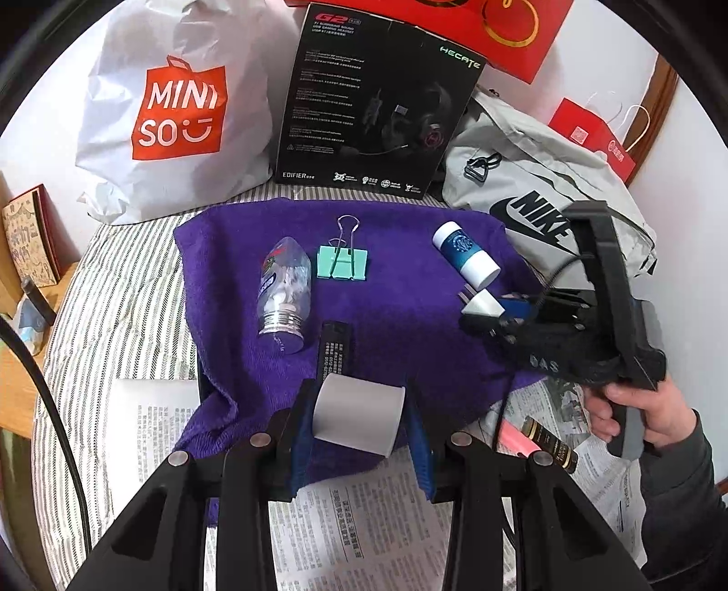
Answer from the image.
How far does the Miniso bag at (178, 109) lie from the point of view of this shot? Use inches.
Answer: Depth: 5.5 inches.
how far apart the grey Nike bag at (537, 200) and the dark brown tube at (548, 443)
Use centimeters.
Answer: 29.5 centimeters or so.
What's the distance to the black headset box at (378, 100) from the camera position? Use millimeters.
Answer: 242 millimeters or so.
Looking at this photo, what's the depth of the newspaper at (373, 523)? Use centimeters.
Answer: It's about 13.7 centimeters away.
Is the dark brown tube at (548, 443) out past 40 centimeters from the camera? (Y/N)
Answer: N
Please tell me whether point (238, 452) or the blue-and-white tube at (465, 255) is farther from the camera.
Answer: It's the blue-and-white tube at (465, 255).
